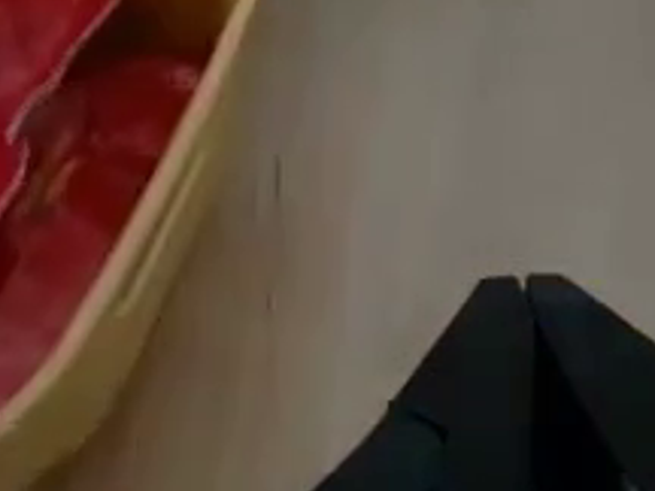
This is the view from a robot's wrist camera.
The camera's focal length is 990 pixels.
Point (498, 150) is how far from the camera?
Approx. 19.6 cm
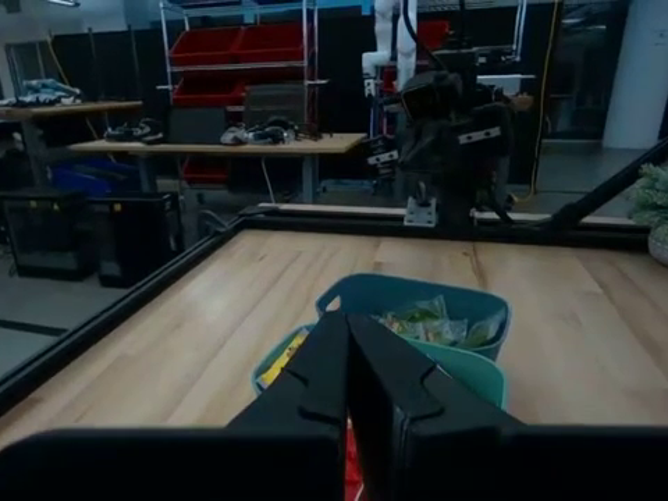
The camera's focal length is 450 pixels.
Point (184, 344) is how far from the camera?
Approx. 44.0 cm
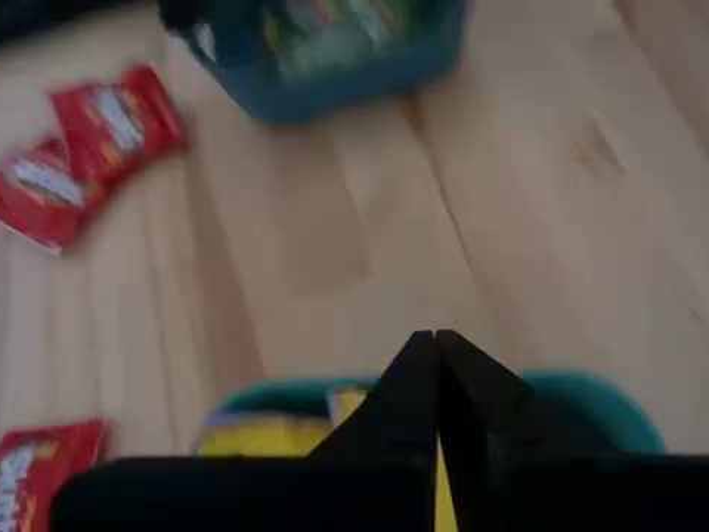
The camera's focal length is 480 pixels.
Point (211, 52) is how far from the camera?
Approx. 25.0 cm
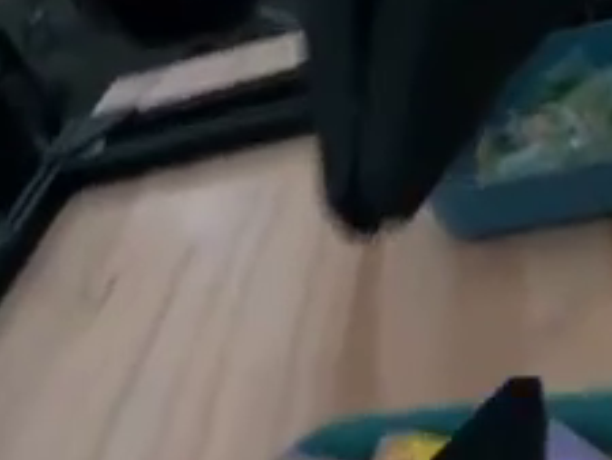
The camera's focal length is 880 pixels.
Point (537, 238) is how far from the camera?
Approx. 43.8 cm
